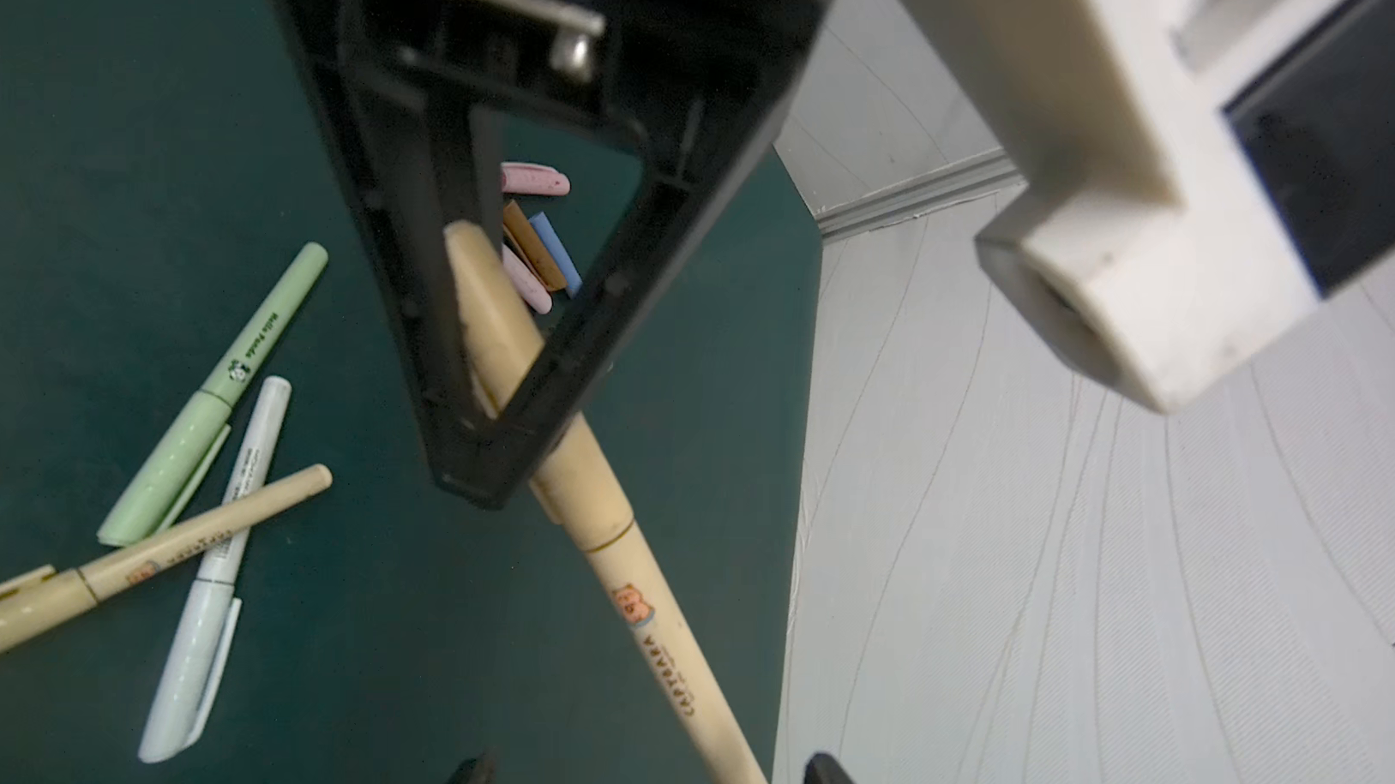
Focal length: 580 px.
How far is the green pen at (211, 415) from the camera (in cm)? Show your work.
Physical size ≈ 13.5 cm
Opposite edges: (121, 546), (326, 252)
Size in the image = √((326 - 121)² + (546 - 252)²) = 358 px
Depth = focal length × physical size / size in the image = 580 × 13.5 / 358 = 21.9 cm
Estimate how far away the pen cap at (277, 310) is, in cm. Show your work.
Physical size ≈ 7.6 cm
Opposite edges: (218, 395), (321, 248)
Size in the image = √((321 - 218)² + (395 - 248)²) = 179 px
Depth = focal length × physical size / size in the image = 580 × 7.6 / 179 = 24.6 cm
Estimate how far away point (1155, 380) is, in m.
0.076
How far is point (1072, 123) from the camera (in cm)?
7.4
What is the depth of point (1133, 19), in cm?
6.2
